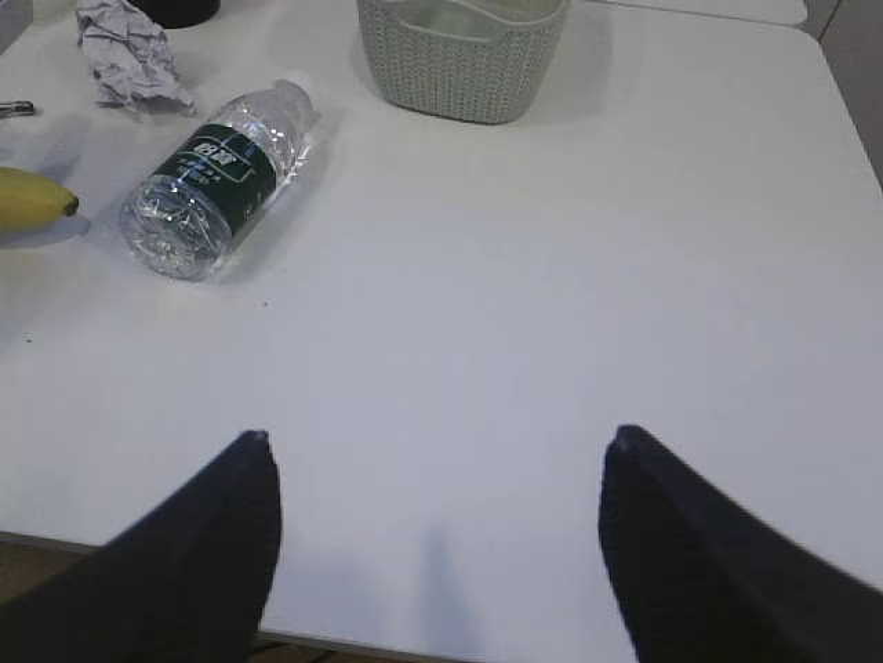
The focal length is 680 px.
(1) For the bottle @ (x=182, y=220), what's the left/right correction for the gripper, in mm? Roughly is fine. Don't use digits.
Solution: Left: one hundred thirty-eight millimetres
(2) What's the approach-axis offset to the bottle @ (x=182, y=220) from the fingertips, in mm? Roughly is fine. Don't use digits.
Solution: Two hundred seventy-three millimetres
